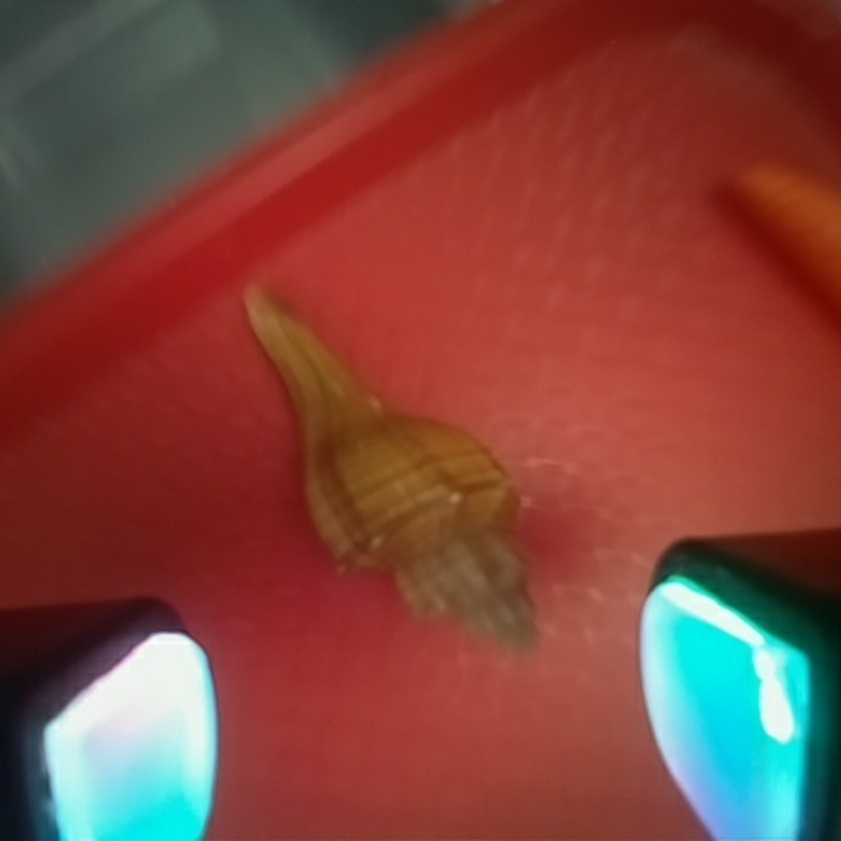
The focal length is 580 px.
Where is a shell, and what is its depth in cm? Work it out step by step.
Location: (400, 491)
Opposite edges: (331, 553), (424, 419)
Span in pixels = √((424 − 331)² + (553 − 419)²) = 163 px
True span ≈ 2.7 cm
Depth = focal length × true span ÷ span in pixels = 580 × 2.7 ÷ 163 = 9.6 cm
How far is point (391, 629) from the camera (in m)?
0.111
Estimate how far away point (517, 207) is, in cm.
12.5
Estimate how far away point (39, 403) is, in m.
0.114
